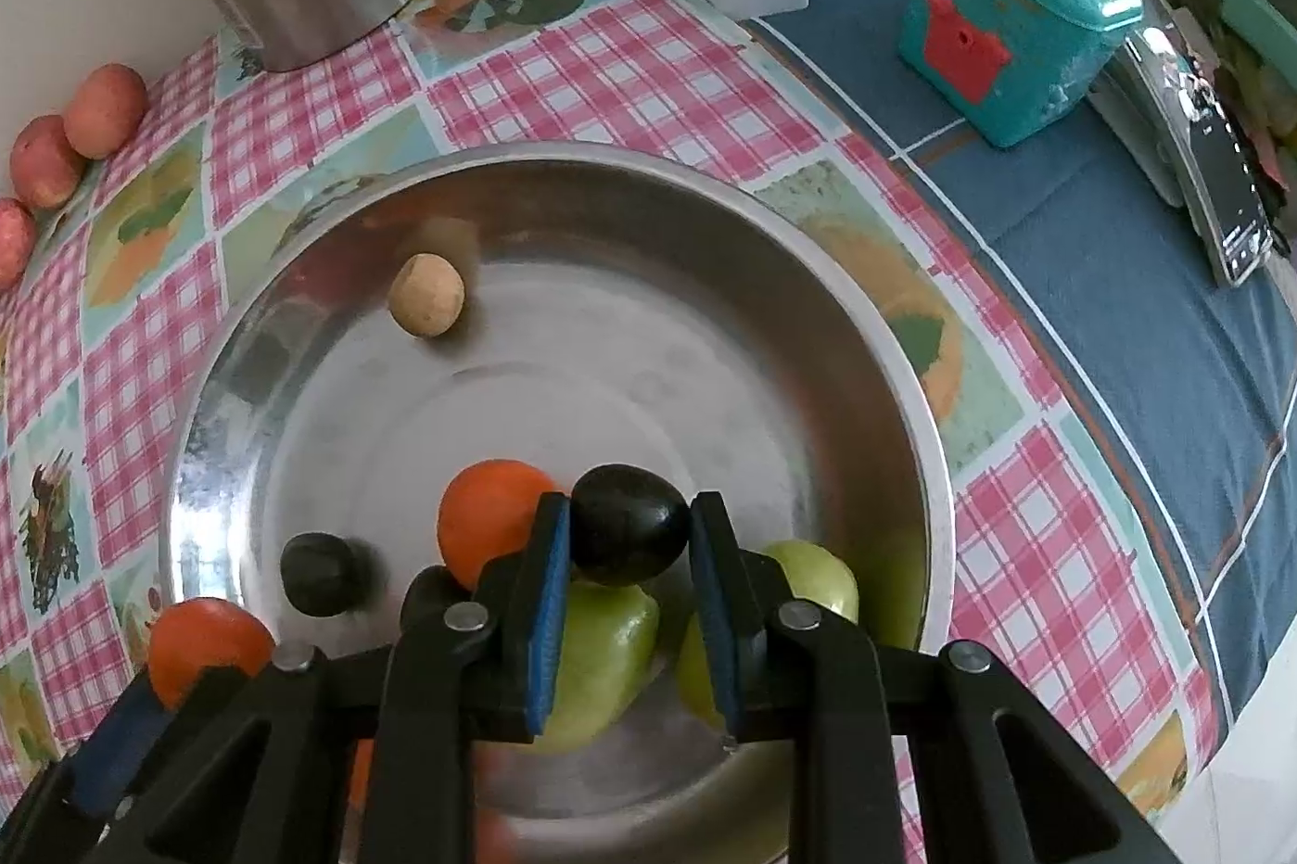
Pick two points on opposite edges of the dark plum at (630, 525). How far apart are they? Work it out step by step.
Physical size ≈ 2.6 cm
Opposite edges: (630, 465), (630, 585)
Size in pixels = 585 - 465 = 120 px
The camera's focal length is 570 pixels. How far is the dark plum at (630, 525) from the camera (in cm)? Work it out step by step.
Depth = focal length · physical size / size in pixels = 570 · 2.6 / 120 = 12.3 cm
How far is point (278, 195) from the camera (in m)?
0.219
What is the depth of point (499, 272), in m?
0.184
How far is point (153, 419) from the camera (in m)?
0.190
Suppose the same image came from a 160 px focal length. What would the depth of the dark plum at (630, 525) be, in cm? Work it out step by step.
Depth = focal length · physical size / size in pixels = 160 · 2.6 / 120 = 3.5 cm
